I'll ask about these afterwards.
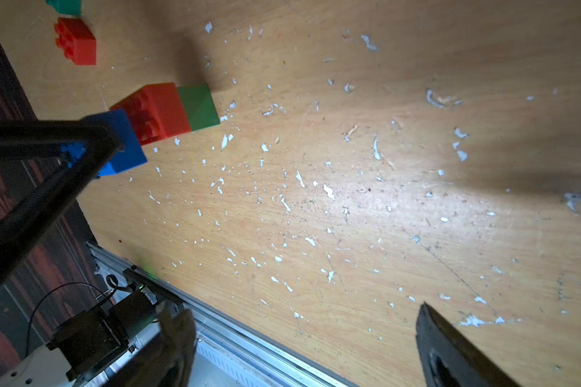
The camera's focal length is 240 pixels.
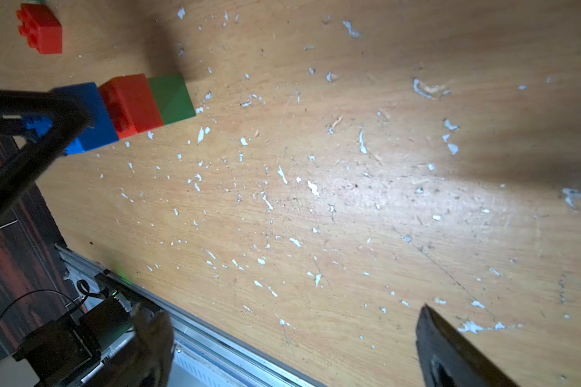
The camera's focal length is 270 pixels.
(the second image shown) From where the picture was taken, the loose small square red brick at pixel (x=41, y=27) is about 25.8 centimetres away.
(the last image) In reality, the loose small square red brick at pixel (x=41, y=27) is 4.4 centimetres wide.
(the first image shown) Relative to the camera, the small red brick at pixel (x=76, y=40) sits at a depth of 25.4 centimetres.
